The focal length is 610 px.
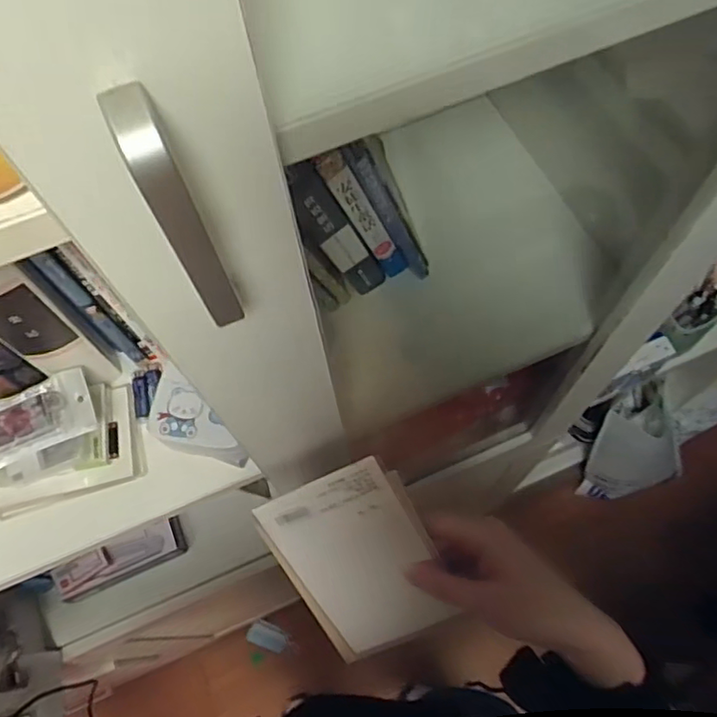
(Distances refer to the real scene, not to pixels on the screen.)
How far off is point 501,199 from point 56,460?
0.56m

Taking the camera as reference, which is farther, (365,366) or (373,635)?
(365,366)

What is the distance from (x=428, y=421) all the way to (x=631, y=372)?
0.992 feet

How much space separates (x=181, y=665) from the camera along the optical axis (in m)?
1.37

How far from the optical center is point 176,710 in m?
1.33

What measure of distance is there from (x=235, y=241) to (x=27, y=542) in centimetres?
47.4

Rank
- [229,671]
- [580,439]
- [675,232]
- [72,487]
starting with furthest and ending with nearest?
[580,439], [229,671], [72,487], [675,232]

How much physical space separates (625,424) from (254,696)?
1.04m

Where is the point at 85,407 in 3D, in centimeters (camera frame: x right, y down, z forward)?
(-23.0, 4.1, 51.1)

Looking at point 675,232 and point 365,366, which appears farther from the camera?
point 365,366

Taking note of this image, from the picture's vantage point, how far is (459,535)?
15.54 inches

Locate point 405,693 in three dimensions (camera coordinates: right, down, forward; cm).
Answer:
(10.8, 76.5, 138.6)

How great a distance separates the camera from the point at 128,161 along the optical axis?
151 mm

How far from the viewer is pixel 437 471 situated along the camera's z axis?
98.3cm

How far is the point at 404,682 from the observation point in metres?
1.38

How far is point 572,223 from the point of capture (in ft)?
2.08

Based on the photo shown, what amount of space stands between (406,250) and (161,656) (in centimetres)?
107.9

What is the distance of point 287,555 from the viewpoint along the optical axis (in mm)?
400

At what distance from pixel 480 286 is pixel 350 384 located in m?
0.28

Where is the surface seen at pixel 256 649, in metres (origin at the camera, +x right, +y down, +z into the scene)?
(-0.235, 0.668, 1.393)

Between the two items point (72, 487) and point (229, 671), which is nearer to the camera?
point (72, 487)

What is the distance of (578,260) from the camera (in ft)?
2.06

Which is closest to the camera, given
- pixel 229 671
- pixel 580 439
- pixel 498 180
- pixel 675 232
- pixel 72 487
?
pixel 675 232
